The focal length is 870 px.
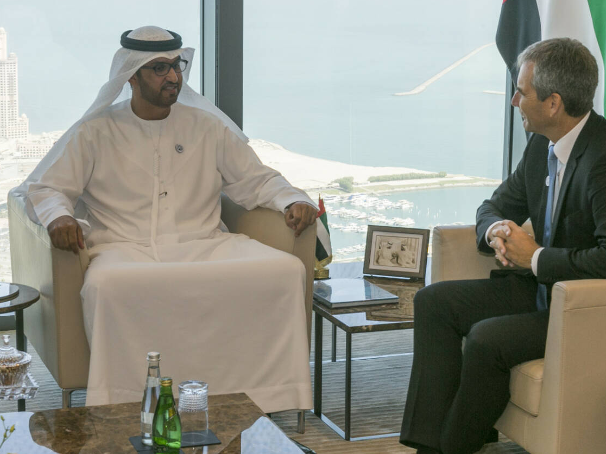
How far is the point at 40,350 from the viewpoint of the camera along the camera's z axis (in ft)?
10.6

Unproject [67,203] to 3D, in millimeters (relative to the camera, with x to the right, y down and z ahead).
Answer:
(-864, -86, 3188)

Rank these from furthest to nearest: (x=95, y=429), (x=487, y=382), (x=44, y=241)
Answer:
1. (x=44, y=241)
2. (x=487, y=382)
3. (x=95, y=429)

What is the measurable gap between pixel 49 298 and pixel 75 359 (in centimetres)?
23

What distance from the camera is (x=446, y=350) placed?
271 centimetres

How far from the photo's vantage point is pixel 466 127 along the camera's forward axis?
5.07m

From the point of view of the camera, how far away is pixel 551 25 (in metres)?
4.24

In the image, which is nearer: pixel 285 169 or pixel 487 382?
pixel 487 382

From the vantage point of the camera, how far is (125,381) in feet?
9.62

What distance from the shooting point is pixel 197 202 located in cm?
356

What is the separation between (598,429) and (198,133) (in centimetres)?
196

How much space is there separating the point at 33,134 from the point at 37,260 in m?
1.24

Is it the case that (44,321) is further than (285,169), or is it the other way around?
(285,169)

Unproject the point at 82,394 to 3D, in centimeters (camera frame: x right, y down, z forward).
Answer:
(-91, 69, 360)

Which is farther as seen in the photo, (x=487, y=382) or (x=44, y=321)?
(x=44, y=321)

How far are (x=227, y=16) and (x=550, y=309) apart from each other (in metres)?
2.49

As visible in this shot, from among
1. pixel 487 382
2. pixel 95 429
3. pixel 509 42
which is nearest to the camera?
pixel 95 429

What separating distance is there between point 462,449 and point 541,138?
113 cm

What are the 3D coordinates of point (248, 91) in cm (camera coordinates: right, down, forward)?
(-28, -70, 450)

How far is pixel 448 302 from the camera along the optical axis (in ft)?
9.24

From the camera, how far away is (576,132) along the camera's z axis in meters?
2.77

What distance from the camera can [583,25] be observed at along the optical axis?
4204 millimetres

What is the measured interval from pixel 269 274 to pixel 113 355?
1.96 feet
